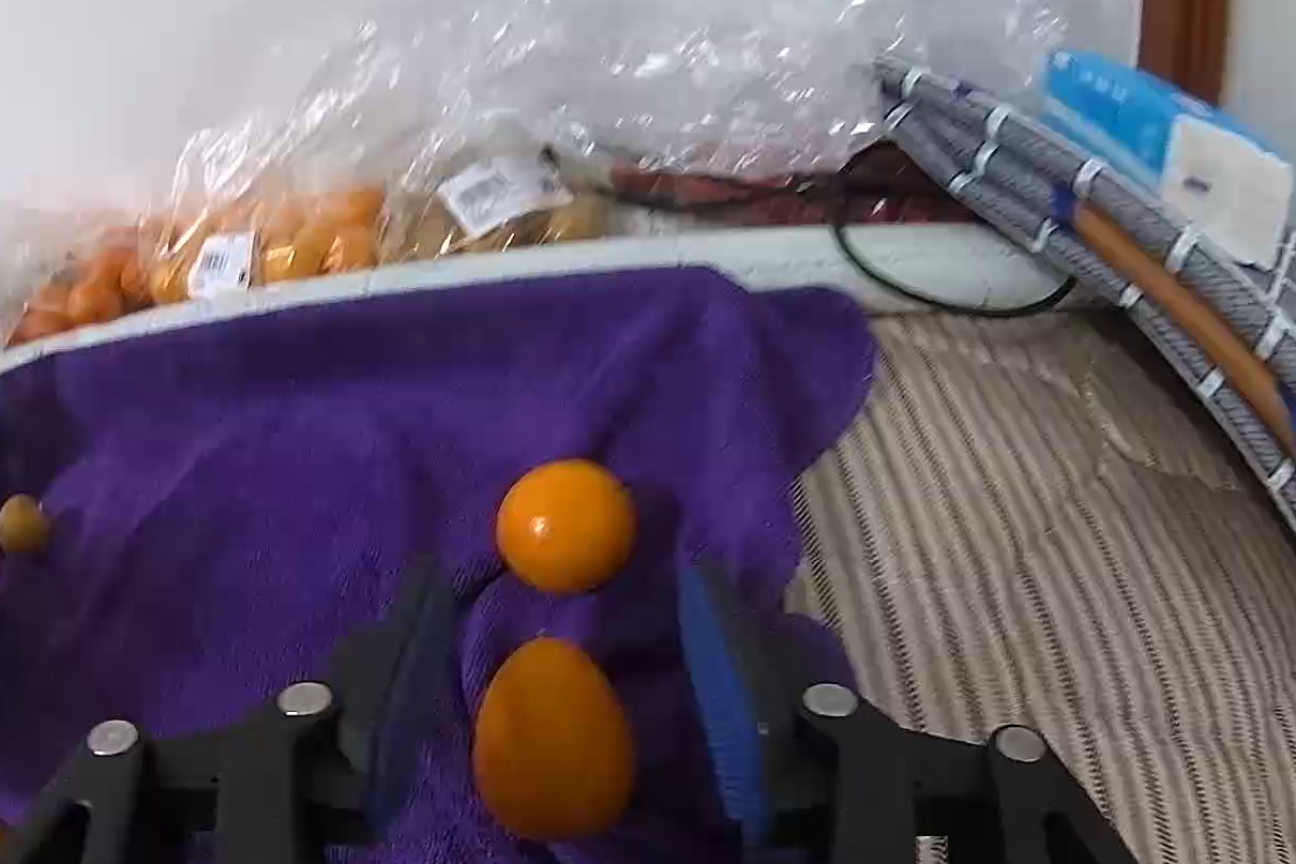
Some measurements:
If you counted objects on each side of the photo's vertical midline, which side's count, left or right, would leave out the grey plaid cloth at (991, 149)?
=> left
Someone sharing the camera's viewpoint is told to glance toward the purple towel at (241, 487). With 12 o'clock straight ahead, should they glance nearer 3 o'clock or 9 o'clock?
=> 9 o'clock
Poking the purple towel at (241, 487) so it moves toward the image's vertical centre line: right or left side?
=> left
